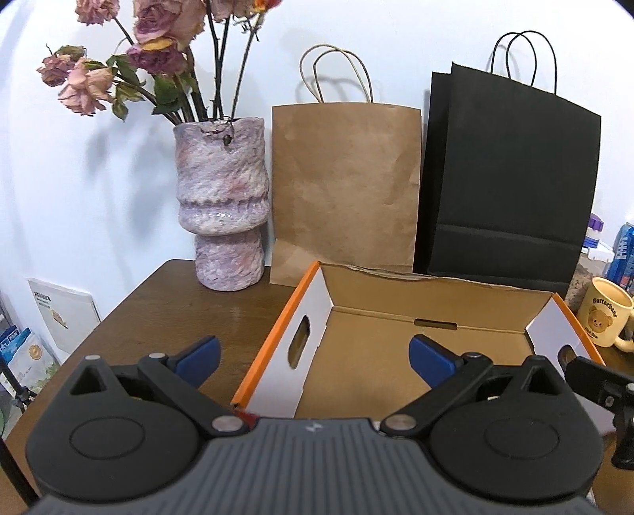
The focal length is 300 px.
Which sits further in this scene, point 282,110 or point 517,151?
point 282,110

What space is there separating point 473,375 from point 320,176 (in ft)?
1.131

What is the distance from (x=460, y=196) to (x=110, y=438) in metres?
0.370

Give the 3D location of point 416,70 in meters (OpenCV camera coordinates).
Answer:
(0.149, -0.286, 0.348)

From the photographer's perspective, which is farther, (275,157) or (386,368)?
(275,157)

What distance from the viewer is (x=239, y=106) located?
0.408m

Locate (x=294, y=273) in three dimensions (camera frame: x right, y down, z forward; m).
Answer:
(-0.031, 0.012, 0.437)

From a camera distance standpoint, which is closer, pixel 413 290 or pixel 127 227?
pixel 413 290

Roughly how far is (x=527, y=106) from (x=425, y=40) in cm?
18.2

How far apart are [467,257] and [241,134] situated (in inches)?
12.74

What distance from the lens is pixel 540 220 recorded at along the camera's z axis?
0.308m

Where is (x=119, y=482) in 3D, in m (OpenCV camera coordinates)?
(-0.035, 0.039, 0.033)

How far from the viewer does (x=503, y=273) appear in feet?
1.140

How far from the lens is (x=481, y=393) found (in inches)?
3.15

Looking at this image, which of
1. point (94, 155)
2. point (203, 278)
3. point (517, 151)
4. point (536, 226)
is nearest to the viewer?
point (517, 151)

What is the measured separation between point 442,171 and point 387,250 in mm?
131

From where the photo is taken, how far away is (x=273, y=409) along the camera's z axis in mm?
207

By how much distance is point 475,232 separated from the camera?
1.090ft

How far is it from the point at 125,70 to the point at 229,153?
0.218 metres

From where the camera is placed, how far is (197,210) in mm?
355

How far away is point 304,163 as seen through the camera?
38.7 cm

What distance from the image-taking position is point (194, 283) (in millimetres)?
440

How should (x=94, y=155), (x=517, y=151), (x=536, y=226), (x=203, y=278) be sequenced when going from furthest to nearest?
(x=94, y=155) > (x=203, y=278) > (x=536, y=226) > (x=517, y=151)
